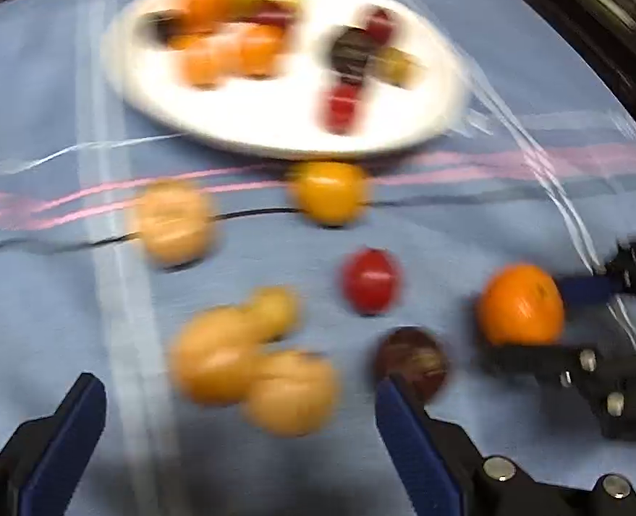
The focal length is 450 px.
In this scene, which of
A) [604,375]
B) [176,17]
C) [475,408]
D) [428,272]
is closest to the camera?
[604,375]

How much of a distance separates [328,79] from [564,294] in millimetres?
222

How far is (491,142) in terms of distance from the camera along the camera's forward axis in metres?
0.320

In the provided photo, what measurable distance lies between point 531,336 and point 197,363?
15.0cm

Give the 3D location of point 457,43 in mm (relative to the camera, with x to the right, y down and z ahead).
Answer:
(142, -203, 379)

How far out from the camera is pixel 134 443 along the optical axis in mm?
177

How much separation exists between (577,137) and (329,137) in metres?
0.246

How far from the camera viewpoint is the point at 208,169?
26.0 centimetres

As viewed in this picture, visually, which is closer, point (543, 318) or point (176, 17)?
point (543, 318)

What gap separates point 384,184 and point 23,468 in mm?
254

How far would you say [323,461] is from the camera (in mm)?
192

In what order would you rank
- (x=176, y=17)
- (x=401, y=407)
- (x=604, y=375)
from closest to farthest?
(x=401, y=407), (x=604, y=375), (x=176, y=17)

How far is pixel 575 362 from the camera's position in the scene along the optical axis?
0.527 feet

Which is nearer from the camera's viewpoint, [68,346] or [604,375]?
[604,375]

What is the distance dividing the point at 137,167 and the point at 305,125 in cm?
11.3

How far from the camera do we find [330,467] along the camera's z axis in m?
0.191

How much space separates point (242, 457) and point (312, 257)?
0.113 m

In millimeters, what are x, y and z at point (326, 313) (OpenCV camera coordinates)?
(5, 29, 231)

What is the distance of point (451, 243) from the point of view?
0.874 feet

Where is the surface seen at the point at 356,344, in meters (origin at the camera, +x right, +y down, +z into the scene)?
(0.020, 0.044, 0.226)

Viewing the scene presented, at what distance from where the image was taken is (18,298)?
0.642 ft

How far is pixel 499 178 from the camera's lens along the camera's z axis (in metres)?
0.302

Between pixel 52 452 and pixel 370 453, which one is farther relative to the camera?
pixel 370 453
